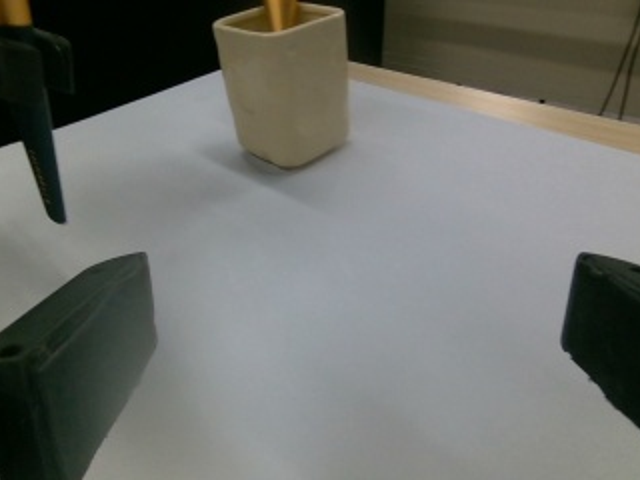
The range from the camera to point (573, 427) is 0.178 m.
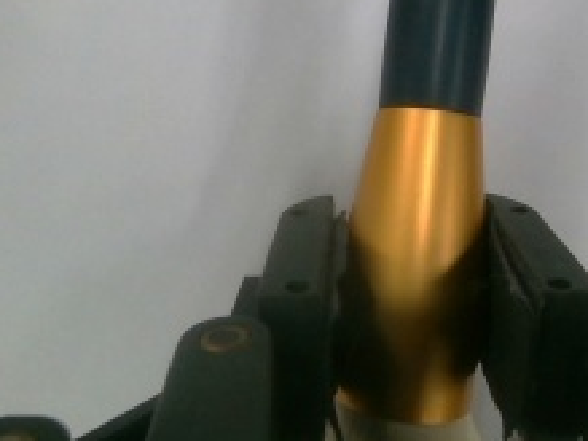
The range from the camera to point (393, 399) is 0.082 m.
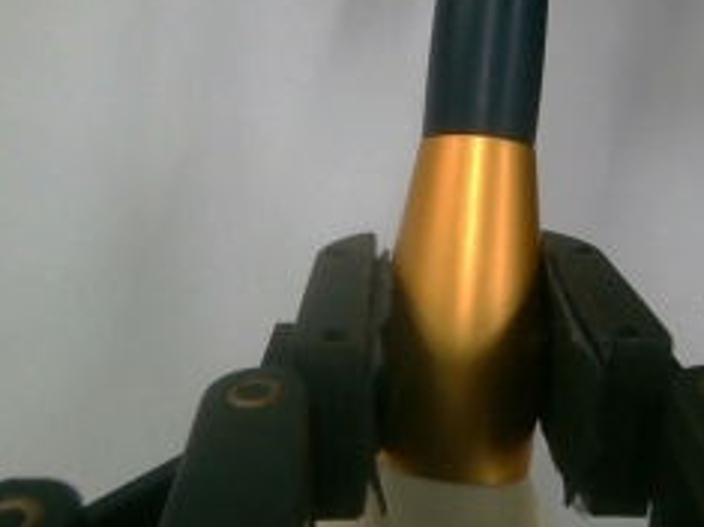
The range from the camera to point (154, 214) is 0.172 m.
